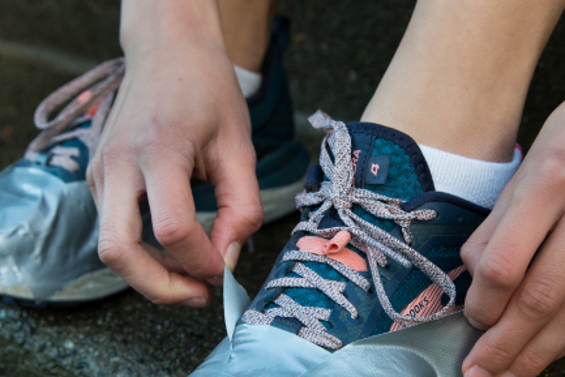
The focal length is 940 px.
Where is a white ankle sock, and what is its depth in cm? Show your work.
Location: (470, 175)
Endpoints: (428, 168), (509, 180)
Span in pixels = sqrt((509 - 428)^2 + (180 - 168)^2) = 82 px
Real span ≈ 4.4 cm
Distance from the camera = focal length * real span / span in pixels = 940 * 4.4 / 82 = 50.4 cm
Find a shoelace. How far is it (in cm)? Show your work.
Location: (358, 239)
Endpoints: (337, 348), (345, 124)
Span in pixels = sqrt((345 - 337)^2 + (348 - 124)^2) = 224 px
Real span ≈ 11.6 cm
Distance from the camera = focal length * real span / span in pixels = 940 * 11.6 / 224 = 48.7 cm
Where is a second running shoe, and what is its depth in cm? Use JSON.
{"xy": [60, 209], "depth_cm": 59.4}
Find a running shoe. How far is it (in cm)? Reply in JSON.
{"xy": [324, 317], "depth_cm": 46.5}
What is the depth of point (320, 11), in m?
0.853
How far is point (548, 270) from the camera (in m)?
0.400
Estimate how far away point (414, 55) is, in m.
0.501
